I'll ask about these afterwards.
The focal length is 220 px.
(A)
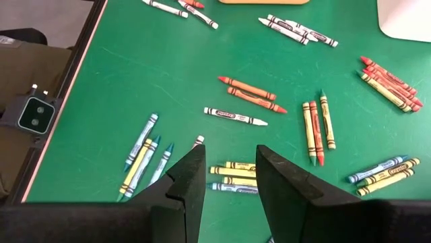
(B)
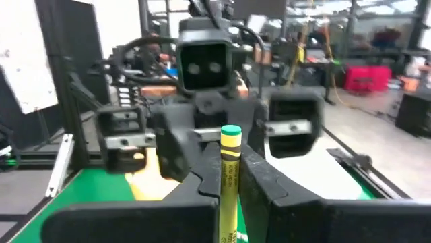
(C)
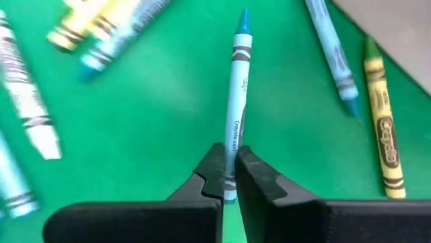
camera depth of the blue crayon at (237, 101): 10cm
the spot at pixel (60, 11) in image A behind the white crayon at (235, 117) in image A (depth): 125cm
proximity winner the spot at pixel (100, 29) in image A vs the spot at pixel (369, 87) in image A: the spot at pixel (369, 87) in image A
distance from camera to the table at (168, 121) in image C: 13cm
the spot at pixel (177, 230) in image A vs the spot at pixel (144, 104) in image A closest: the spot at pixel (177, 230) in image A
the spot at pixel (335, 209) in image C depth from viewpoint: 4cm
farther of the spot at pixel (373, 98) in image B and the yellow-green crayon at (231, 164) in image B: the spot at pixel (373, 98) in image B
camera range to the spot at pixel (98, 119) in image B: 18cm
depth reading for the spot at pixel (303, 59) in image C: 12cm
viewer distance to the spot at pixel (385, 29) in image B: 430cm
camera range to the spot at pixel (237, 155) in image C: 9cm
